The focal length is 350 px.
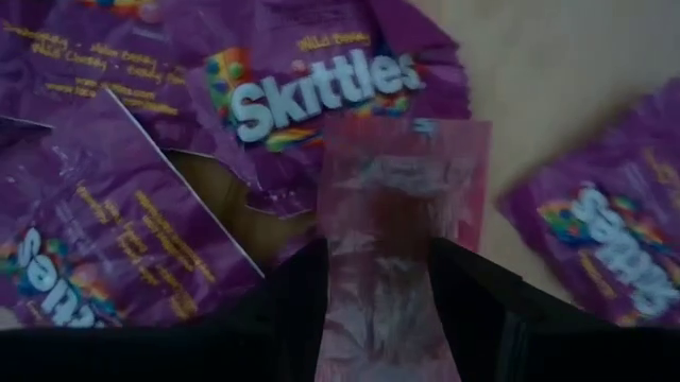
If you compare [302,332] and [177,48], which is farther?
[177,48]

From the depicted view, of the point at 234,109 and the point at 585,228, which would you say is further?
the point at 585,228

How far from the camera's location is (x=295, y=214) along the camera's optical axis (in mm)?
107

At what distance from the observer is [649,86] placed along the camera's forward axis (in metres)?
0.12

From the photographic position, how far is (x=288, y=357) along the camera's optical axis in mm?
62

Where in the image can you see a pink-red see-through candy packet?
(402, 181)

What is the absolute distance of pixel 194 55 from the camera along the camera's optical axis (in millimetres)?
93

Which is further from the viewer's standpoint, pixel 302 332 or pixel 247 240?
pixel 247 240

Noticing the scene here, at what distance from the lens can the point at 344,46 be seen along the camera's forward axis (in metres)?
0.10

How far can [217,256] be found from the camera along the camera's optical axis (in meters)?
0.10

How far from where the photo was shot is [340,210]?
4.08 inches

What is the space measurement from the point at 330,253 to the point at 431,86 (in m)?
0.06

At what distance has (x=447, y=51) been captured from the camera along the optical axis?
10.3 cm

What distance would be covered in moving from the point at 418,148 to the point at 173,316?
0.08m

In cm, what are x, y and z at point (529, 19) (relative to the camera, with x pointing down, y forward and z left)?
(-5.6, 11.0, -6.0)

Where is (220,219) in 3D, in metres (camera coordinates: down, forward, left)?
(0.008, 0.108, 0.038)

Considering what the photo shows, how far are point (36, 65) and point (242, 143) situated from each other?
0.182ft

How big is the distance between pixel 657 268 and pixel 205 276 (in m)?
0.15
